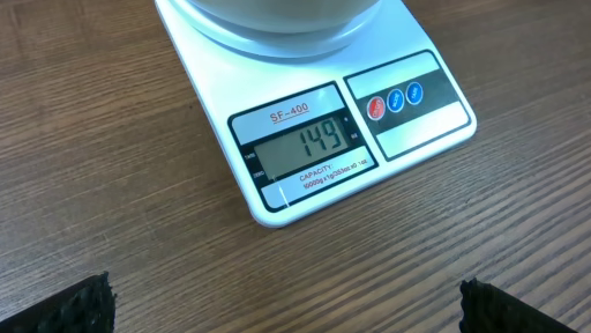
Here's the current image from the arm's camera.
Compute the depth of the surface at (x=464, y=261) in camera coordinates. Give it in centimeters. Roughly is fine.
21 cm.
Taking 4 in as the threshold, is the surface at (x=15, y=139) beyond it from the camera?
Yes.
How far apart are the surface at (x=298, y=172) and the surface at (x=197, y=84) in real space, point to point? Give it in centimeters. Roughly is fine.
7 cm.
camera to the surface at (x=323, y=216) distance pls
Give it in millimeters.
207 mm.
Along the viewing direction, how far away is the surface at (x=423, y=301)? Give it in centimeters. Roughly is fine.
20 cm.
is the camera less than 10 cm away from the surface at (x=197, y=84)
No.
